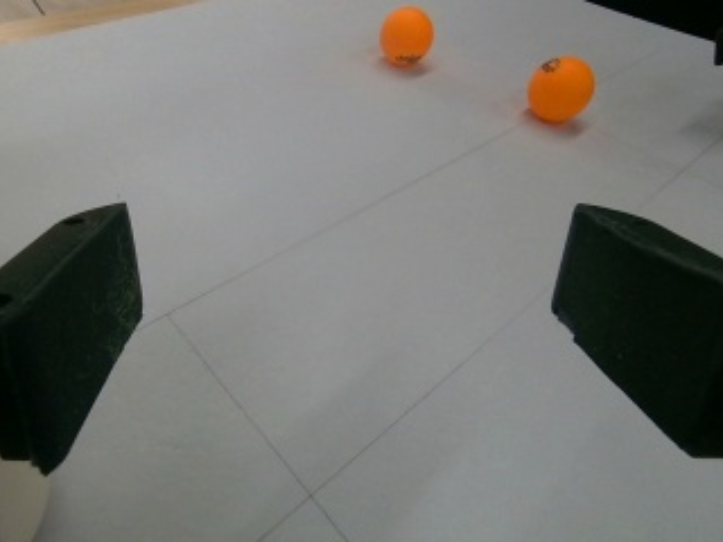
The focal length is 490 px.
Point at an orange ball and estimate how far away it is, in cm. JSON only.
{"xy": [563, 77], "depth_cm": 30.7}
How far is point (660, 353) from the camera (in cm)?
7.3
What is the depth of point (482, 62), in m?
0.39
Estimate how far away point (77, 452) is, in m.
0.16
